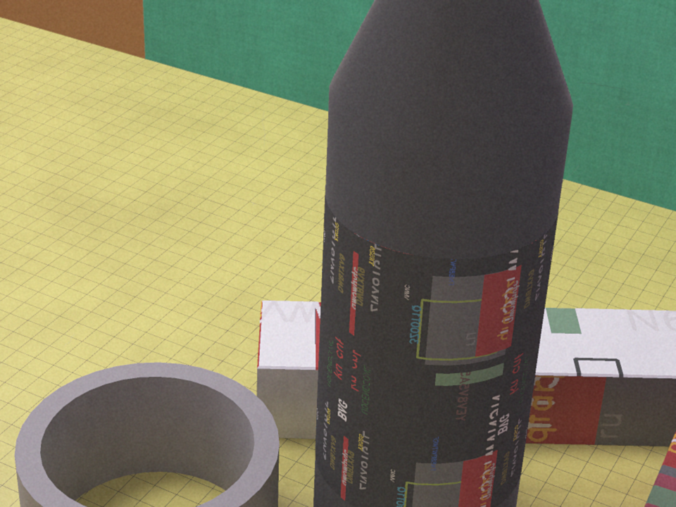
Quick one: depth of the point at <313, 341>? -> 58.5 cm.
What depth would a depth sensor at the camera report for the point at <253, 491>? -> 49.4 cm.
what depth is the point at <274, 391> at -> 57.7 cm.
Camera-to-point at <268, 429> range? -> 52.2 cm.
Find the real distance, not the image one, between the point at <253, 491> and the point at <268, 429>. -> 3.3 cm.
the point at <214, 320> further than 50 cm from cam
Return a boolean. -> True
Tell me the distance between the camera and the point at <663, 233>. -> 73.7 cm.
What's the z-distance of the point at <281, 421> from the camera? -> 58.6 cm.
